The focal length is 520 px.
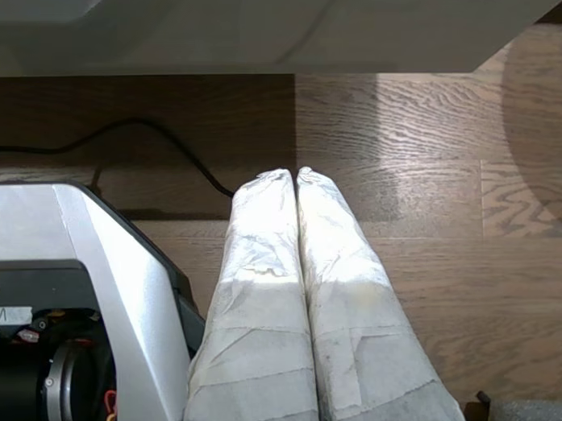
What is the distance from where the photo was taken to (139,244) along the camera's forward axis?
1.957 ft

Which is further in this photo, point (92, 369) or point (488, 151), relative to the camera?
point (488, 151)

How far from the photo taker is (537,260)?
2.788 ft

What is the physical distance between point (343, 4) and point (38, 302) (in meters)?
0.46

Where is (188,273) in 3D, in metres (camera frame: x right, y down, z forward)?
(-0.151, 0.102, 0.832)

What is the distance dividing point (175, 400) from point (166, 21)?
1.319 feet

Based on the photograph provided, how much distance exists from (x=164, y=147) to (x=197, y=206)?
0.11m

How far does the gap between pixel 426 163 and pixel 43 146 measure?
63.7 centimetres

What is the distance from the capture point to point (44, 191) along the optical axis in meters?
0.59

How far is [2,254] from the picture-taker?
582mm

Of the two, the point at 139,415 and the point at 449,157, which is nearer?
the point at 139,415

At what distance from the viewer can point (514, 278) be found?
0.84m

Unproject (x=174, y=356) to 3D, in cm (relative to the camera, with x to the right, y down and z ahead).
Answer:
(-12.3, 16.8, 59.0)

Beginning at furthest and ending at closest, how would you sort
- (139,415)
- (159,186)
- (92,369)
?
(159,186)
(92,369)
(139,415)

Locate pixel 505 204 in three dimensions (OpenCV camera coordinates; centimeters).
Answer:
(36.0, -1.0, 85.9)

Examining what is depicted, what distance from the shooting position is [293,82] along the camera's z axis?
34.49 inches

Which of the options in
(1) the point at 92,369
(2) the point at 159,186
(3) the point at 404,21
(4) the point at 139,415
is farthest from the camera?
(2) the point at 159,186

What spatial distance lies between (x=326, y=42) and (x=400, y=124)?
451 mm

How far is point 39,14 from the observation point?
385 mm

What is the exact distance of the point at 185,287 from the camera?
25.27 inches

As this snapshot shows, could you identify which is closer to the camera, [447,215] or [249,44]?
[249,44]

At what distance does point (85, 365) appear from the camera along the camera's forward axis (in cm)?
64.7

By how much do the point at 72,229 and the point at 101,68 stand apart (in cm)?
19.1
